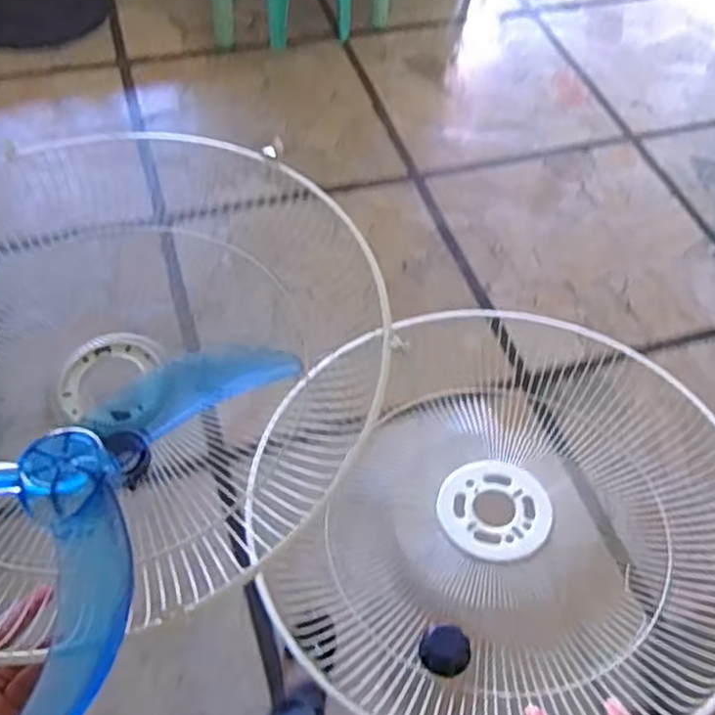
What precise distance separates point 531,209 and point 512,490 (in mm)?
1384

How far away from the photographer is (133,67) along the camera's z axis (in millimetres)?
2319

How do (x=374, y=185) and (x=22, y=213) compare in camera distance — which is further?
(x=374, y=185)

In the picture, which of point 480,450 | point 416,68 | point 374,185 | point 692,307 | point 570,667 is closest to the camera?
point 570,667

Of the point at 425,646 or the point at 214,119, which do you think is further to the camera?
the point at 214,119

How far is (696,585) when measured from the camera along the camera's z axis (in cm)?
69.6

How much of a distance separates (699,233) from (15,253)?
1.795 m

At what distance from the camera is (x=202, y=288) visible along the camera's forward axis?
1.851 m

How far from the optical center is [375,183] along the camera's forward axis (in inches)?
82.32

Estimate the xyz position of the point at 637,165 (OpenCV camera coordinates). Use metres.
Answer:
(0.807, -0.553, 2.090)

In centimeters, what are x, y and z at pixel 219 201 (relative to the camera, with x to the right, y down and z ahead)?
(-37.0, -42.0, 195.1)

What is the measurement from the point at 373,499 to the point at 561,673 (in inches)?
9.67

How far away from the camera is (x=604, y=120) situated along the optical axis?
216.6cm

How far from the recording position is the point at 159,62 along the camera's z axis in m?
2.331

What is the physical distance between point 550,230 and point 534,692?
143.5cm

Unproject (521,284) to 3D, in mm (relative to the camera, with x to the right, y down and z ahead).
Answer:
(427, -190, 1885)

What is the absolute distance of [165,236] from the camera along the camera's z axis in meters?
1.916

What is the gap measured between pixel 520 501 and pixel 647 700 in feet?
0.701

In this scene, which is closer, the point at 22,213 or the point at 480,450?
the point at 480,450

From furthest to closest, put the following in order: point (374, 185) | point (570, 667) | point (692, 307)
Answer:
point (374, 185), point (692, 307), point (570, 667)

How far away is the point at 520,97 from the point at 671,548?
1.857 m

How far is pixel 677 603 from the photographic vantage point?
0.694 meters

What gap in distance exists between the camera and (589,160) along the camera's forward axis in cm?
211.1
